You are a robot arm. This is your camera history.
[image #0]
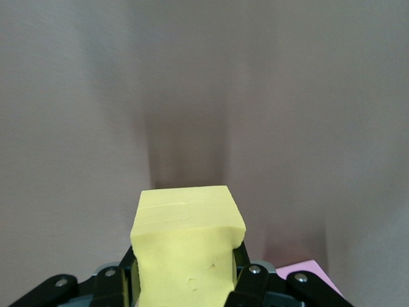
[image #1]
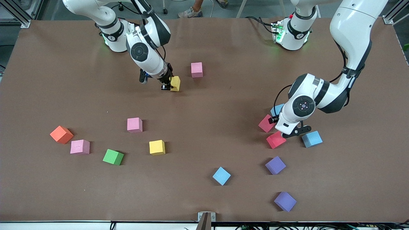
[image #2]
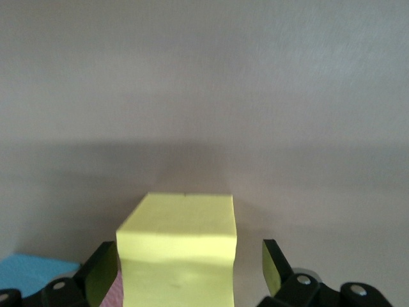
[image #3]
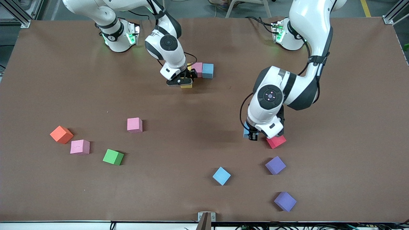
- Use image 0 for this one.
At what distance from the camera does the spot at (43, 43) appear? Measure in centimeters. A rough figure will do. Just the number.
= 17
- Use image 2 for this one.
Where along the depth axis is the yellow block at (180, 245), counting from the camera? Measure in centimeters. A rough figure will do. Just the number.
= 12
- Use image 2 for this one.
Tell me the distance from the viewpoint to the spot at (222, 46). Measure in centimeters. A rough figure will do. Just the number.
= 16
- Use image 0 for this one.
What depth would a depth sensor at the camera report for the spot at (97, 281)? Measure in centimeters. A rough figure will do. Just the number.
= 11
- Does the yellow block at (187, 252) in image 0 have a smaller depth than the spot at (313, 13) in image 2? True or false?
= true
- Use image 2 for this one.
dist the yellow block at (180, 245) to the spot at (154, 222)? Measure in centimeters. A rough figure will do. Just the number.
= 2
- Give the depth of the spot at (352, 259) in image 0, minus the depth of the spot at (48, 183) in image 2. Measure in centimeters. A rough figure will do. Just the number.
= 9
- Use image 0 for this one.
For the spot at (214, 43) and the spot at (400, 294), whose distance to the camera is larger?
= spot at (400, 294)
